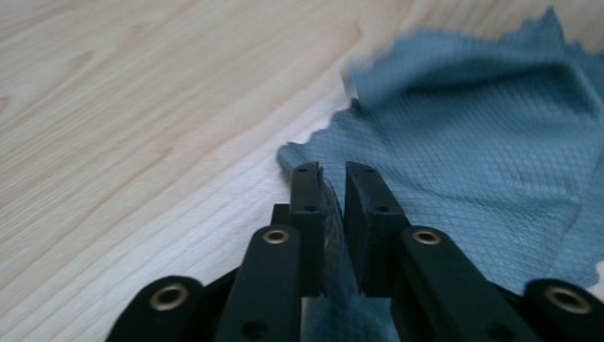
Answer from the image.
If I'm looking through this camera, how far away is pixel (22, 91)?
17 cm
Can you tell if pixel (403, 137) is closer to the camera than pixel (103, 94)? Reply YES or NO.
YES
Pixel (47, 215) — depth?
14 cm
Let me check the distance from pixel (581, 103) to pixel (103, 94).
24 cm
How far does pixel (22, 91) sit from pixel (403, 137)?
21 cm
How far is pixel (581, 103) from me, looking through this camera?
14 cm
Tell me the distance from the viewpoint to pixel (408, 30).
18 cm
